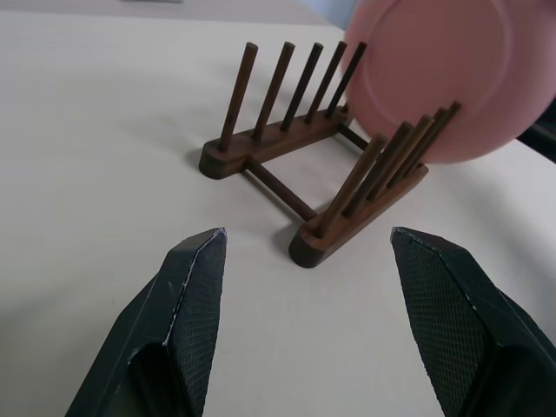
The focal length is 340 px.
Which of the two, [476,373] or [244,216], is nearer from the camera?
[476,373]

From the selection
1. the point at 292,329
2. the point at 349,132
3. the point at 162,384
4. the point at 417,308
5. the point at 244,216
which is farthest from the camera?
the point at 349,132

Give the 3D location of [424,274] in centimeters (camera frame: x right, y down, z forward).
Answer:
(3.5, 1.5, 8.3)

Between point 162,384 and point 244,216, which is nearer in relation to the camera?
point 162,384

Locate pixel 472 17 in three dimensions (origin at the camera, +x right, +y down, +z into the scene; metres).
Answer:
(0.143, -0.143, 0.250)

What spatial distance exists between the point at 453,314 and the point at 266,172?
19.2 cm

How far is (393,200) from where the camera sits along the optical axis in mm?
296

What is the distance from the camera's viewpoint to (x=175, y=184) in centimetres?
22.7

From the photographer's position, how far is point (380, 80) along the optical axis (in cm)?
30.8

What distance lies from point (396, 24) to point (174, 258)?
29.1 centimetres

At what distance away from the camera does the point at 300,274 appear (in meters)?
0.212

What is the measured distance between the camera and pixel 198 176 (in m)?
0.241

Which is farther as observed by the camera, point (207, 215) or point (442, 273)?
point (207, 215)

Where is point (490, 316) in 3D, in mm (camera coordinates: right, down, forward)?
(39, 19, 62)

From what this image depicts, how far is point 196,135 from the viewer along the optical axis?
0.275 m

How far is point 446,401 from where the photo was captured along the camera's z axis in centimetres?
7.2

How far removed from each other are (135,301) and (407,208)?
0.286 m

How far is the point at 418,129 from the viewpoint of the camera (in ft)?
0.736

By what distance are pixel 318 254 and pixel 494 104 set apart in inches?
7.38

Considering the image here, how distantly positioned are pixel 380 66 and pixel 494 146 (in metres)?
0.119

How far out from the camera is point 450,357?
0.071 m

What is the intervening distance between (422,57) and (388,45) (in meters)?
0.032

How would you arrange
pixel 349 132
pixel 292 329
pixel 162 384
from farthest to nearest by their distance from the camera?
pixel 349 132 → pixel 292 329 → pixel 162 384
